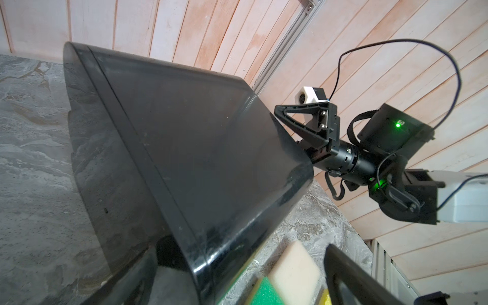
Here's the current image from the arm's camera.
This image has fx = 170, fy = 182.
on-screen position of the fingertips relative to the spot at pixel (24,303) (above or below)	Above.
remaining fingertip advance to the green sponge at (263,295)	76 mm.
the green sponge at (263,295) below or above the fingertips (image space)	Below.
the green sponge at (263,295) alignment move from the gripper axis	35 mm to the right, then 199 mm down.
